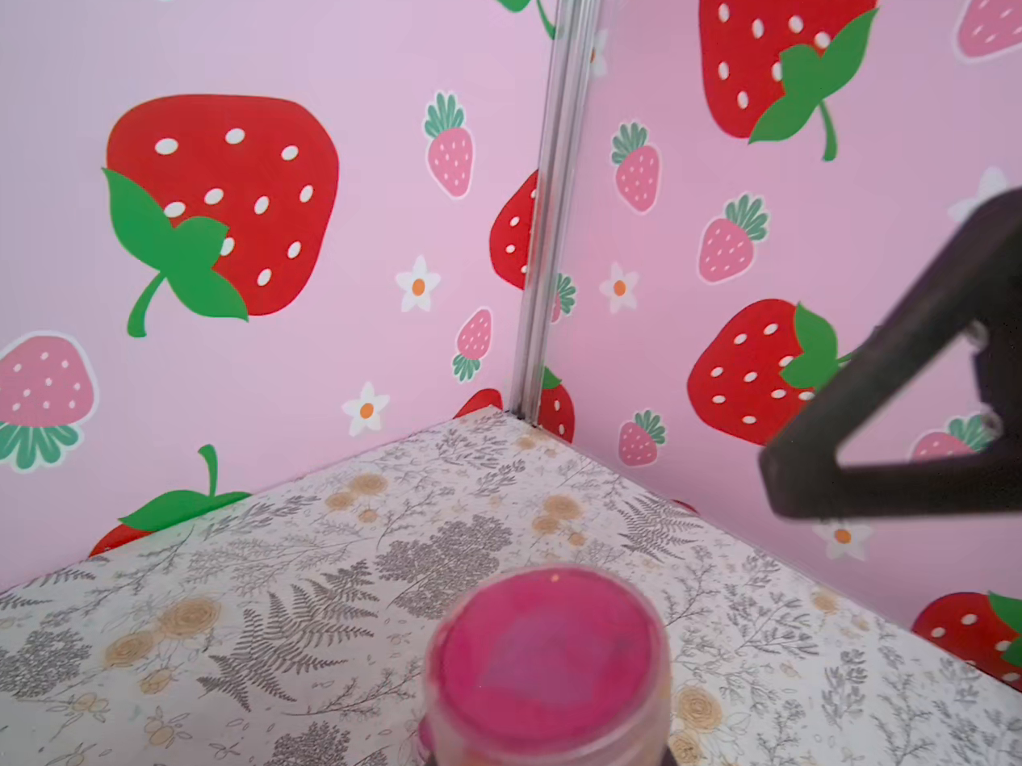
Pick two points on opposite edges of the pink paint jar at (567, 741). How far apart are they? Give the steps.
Real size ~ 2.8 cm
Edges: (433, 750), (666, 735)
Size in the image = sqrt((666 - 433)**2 + (750 - 735)**2) = 233 px
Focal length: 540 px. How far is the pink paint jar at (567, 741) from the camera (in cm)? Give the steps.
Distance = focal length * real size / size in the image = 540 * 2.8 / 233 = 6.5 cm
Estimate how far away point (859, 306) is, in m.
0.533
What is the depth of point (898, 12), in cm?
45.1
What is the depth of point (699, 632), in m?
0.494
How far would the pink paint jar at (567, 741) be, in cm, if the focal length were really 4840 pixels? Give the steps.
Distance = focal length * real size / size in the image = 4840 * 2.8 / 233 = 58.2 cm
